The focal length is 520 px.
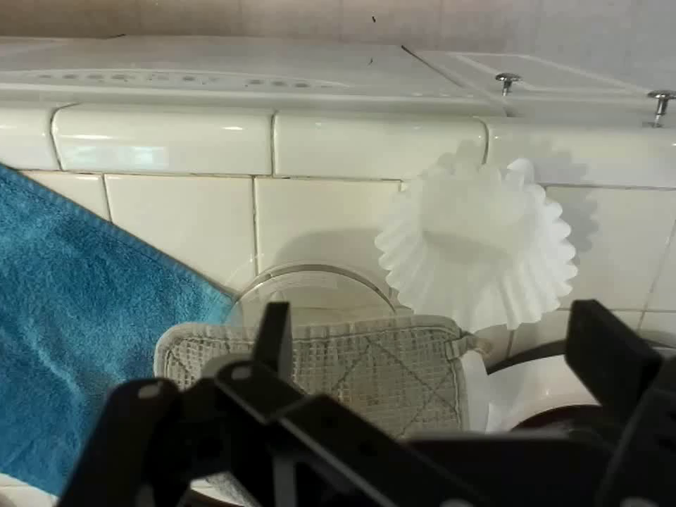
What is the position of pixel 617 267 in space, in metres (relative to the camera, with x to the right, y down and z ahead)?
(0.235, 0.012, 0.434)

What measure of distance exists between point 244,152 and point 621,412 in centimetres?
31.0

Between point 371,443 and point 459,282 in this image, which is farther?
point 459,282

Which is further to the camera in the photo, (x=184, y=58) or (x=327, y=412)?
(x=184, y=58)

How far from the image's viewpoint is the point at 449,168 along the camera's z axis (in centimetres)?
38.6

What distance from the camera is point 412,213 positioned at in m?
0.400

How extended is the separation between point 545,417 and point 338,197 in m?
0.257

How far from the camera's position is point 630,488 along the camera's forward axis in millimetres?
73

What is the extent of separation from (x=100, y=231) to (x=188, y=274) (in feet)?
0.245

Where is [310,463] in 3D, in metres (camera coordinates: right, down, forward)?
(-0.005, 0.035, 0.087)

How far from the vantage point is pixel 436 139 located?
380 mm

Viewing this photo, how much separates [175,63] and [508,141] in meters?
0.360

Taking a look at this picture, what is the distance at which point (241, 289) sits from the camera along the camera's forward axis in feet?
1.420

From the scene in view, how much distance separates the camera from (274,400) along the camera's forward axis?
10.4cm

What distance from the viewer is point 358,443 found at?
8.6 centimetres

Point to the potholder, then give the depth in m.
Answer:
[403, 372], 0.305 m

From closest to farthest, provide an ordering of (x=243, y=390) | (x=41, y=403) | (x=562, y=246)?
(x=243, y=390), (x=562, y=246), (x=41, y=403)

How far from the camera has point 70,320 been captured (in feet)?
1.435
